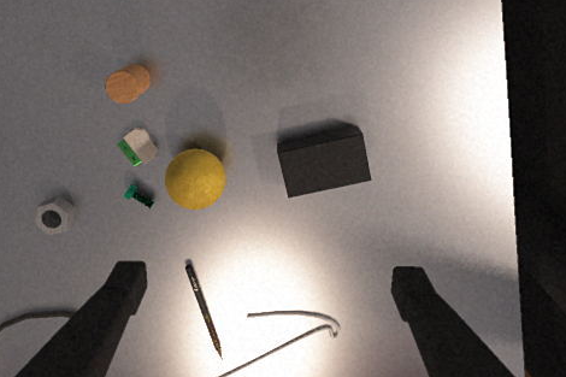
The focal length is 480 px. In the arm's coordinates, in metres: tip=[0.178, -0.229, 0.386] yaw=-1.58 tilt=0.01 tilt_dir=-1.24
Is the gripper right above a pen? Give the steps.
Pen: at (204, 310)
Going straight down, the gripper lands at: (269, 88)
Gap right in the picture: about -0.068 m
Gap up in the picture: about -0.242 m
Picture right, in the arm's axes = (cos(yaw), sin(yaw)) = (cos(-1.58), sin(-1.58)) = (-0.009, -1.000)
Picture up, in the arm's axes = (-sin(yaw), cos(yaw)) = (1.000, -0.009)
Move = gap right * picture right + gap up * picture up = -0.068 * (-0.009, -1.000) + (-0.242) * (1.000, -0.009) = (-0.241, 0.070) m
Target = tip + move = (0.178, -0.229) + (-0.241, 0.070) = (-0.063, -0.159) m
Distance to move = sqrt((-0.241)^2 + 0.070^2) = 0.251 m
Lined up (within 0.02 m)? 0.251 >= 0.02, so no
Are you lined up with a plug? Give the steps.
Plug: at (139, 146)
Going straight down, the gripper lands at: (269, 88)
Gap right in the picture: about -0.125 m
Gap up in the picture: about -0.056 m
Picture right, in the arm's axes = (cos(yaw), sin(yaw)) = (cos(-1.58), sin(-1.58)) = (-0.009, -1.000)
Picture up, in the arm's axes = (-sin(yaw), cos(yaw)) = (1.000, -0.009)
Move = gap right * picture right + gap up * picture up = -0.125 * (-0.009, -1.000) + (-0.056) * (1.000, -0.009) = (-0.055, 0.126) m
Target = tip + move = (0.178, -0.229) + (-0.055, 0.126) = (0.123, -0.103) m
Distance to move = sqrt((-0.055)^2 + 0.126^2) = 0.137 m
Lined up (within 0.02 m)? 0.137 >= 0.02, so no
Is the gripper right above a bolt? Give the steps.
Bolt: at (137, 196)
Going straight down, the gripper lands at: (269, 88)
Gap right in the picture: about -0.129 m
Gap up in the picture: about -0.107 m
Picture right, in the arm's axes = (cos(yaw), sin(yaw)) = (cos(-1.58), sin(-1.58)) = (-0.009, -1.000)
Picture up, in the arm's axes = (-sin(yaw), cos(yaw)) = (1.000, -0.009)
Move = gap right * picture right + gap up * picture up = -0.129 * (-0.009, -1.000) + (-0.107) * (1.000, -0.009) = (-0.106, 0.130) m
Target = tip + move = (0.178, -0.229) + (-0.106, 0.130) = (0.072, -0.099) m
Distance to move = sqrt((-0.106)^2 + 0.130^2) = 0.168 m
Lined up (within 0.02 m)? 0.168 >= 0.02, so no
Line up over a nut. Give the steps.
Nut: at (51, 223)
Going straight down, the gripper lands at: (269, 88)
Gap right in the picture: about -0.222 m
Gap up in the picture: about -0.140 m
Picture right, in the arm's axes = (cos(yaw), sin(yaw)) = (cos(-1.58), sin(-1.58)) = (-0.009, -1.000)
Picture up, in the arm's axes = (-sin(yaw), cos(yaw)) = (1.000, -0.009)
Move = gap right * picture right + gap up * picture up = -0.222 * (-0.009, -1.000) + (-0.140) * (1.000, -0.009) = (-0.138, 0.223) m
Target = tip + move = (0.178, -0.229) + (-0.138, 0.223) = (0.040, -0.006) m
Distance to move = sqrt((-0.138)^2 + 0.223^2) = 0.262 m
Lined up before moving (within 0.02 m)? 0.262 >= 0.02, so no
